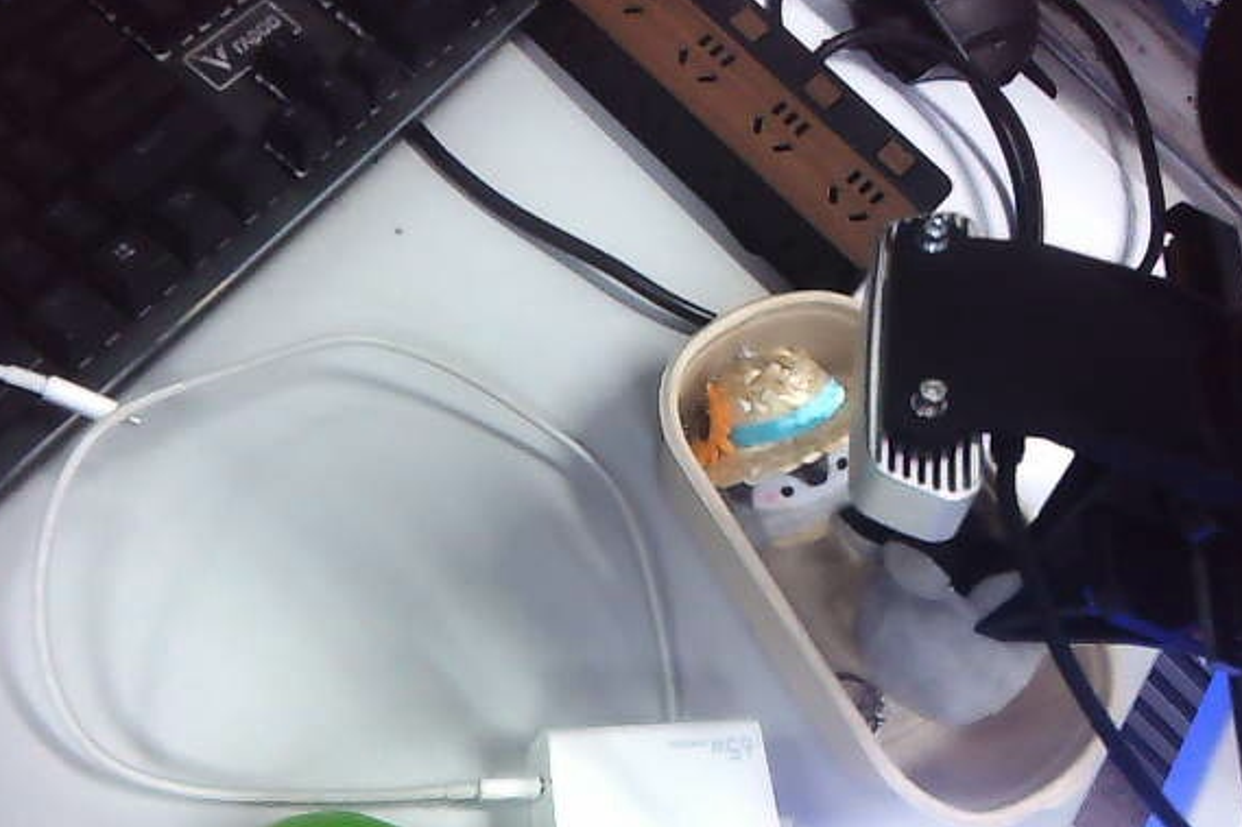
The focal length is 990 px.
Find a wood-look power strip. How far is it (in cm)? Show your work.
Pixel: (727, 99)
Edges: (677, 172), (796, 41)
Size in pixels = √((796 − 677)² + (172 − 41)²) = 177 px
Actual size ≈ 7.6 cm
Depth = focal length × actual size / size in pixels = 990 × 7.6 / 177 = 42.5 cm
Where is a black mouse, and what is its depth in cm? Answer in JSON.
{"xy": [994, 25], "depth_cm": 49.8}
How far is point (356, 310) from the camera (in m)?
0.351
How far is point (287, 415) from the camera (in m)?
0.327
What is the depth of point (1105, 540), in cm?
22.3
